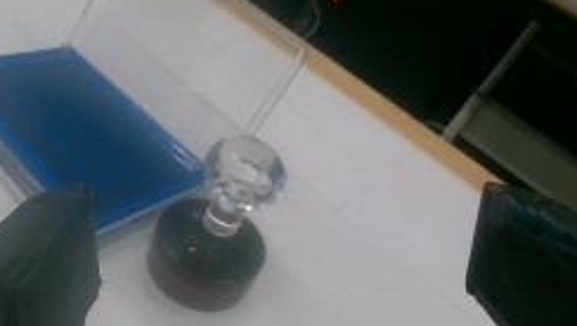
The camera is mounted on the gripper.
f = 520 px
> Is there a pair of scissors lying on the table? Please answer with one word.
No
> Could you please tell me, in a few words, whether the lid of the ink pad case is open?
Yes, it is open.
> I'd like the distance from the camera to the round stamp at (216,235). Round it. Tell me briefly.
About 0.2 meters from the camera.
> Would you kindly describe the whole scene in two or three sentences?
A stamp with a clear, faceted knob and a dark round base stands on a white table with a wood-coloured edge. Beside it is a blue ink pad in a clear plastic case with its lid raised. Two dark gripper fingers show at the left and right edges, and the area beyond the table is mostly dark.
